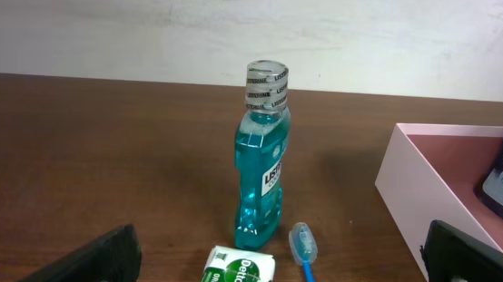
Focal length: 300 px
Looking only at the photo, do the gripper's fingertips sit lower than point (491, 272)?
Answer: no
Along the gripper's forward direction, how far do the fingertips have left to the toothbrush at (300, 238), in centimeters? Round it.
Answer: 13 cm
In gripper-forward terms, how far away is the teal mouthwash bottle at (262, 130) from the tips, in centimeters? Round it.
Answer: 13 cm
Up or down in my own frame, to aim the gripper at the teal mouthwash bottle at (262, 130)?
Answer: down
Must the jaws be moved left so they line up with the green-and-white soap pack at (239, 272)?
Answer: yes
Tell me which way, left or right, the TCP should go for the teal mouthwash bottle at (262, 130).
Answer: left
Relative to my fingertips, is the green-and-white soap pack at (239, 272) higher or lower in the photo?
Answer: lower
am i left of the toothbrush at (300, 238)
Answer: yes
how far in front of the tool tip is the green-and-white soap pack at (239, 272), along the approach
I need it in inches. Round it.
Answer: 3 in
